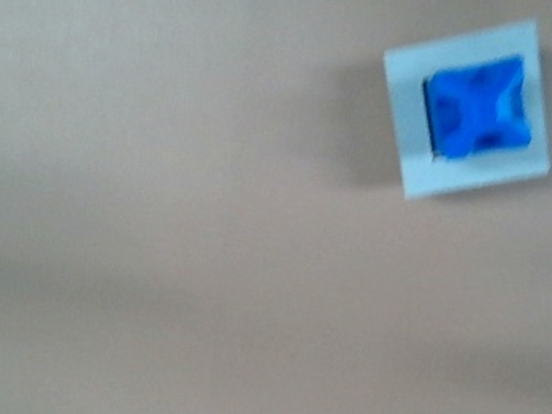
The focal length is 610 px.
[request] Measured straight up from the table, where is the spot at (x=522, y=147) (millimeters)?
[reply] 73 millimetres.
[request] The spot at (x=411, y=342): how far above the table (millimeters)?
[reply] 0 millimetres.
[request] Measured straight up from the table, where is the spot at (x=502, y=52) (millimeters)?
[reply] 75 millimetres.
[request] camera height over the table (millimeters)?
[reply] 476 millimetres.
